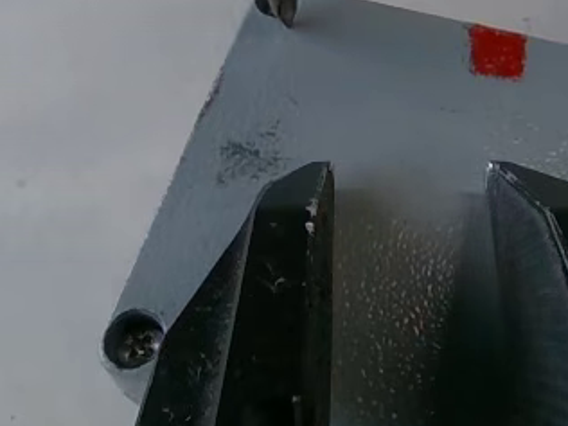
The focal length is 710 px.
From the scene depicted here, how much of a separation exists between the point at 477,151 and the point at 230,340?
0.191ft

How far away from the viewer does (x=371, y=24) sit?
118 mm

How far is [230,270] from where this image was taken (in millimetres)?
76

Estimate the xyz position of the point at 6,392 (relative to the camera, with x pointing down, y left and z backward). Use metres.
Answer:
(0.035, 0.054, -0.147)

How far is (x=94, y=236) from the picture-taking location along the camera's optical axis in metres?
0.161

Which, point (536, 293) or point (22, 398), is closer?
point (536, 293)

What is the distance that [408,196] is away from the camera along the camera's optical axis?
0.105m

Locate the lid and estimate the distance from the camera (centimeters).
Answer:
(432,220), 10.3 centimeters

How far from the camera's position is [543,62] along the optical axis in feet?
0.376

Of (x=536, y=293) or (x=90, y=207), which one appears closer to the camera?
(x=536, y=293)

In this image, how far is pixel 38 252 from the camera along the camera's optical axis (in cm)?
16.0

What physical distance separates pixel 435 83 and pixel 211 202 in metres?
0.041

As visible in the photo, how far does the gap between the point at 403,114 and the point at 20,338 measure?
0.093 m

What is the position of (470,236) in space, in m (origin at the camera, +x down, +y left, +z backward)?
(0.003, -0.027, -0.101)

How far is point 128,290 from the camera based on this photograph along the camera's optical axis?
99 millimetres

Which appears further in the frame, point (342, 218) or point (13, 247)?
point (13, 247)

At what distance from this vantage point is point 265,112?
111 millimetres

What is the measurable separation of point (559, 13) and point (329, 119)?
0.113 m
